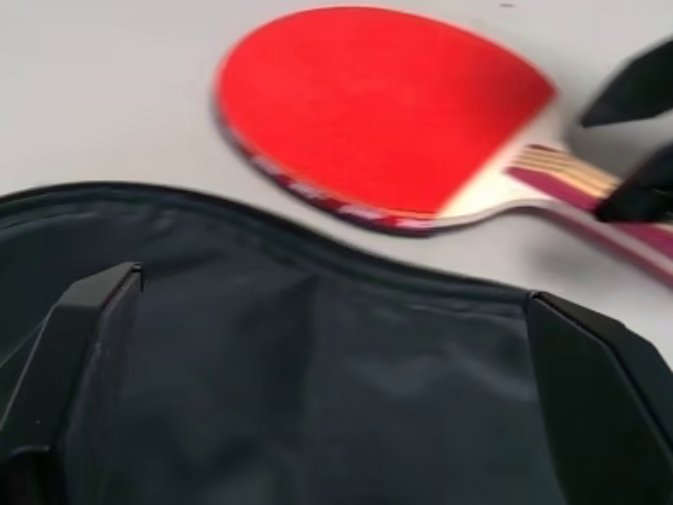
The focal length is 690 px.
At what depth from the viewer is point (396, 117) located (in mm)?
337

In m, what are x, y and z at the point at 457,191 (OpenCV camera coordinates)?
(0.051, -0.026, 0.303)

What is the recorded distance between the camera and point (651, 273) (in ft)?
0.96

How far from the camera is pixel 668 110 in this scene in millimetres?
298

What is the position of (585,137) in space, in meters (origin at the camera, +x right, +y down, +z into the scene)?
(0.125, -0.058, 0.360)

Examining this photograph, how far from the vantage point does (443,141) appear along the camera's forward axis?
1.077 ft

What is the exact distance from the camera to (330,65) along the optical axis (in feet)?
1.18

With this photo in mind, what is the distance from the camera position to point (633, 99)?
0.30 metres

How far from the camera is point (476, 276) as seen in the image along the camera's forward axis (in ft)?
0.92

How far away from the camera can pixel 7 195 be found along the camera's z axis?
0.27m

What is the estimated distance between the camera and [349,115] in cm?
33.4

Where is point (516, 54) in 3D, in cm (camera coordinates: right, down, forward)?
(9.8, -10.9, 39.0)

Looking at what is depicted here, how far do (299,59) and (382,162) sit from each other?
0.09m
